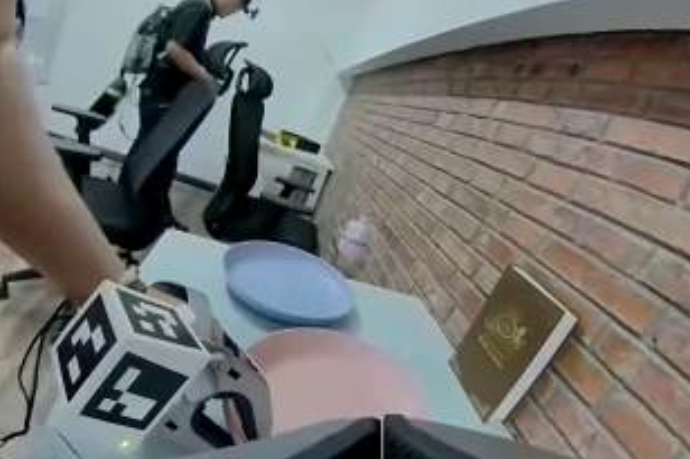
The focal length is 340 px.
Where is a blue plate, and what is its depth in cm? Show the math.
Position in the image: (276, 280)
Edges: (225, 263), (352, 306)
Size in pixels = sqrt((352 - 225)^2 + (306 - 263)^2) = 134 px
Physical size ≈ 26.3 cm
Depth = focal length * physical size / size in pixels = 340 * 26.3 / 134 = 66.7 cm
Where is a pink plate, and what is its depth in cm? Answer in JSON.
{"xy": [321, 375], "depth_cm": 47.4}
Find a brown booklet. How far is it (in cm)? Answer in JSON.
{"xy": [520, 328], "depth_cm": 51.2}
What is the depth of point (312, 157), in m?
2.447
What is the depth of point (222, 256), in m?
0.648
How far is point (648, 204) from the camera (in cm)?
42.5
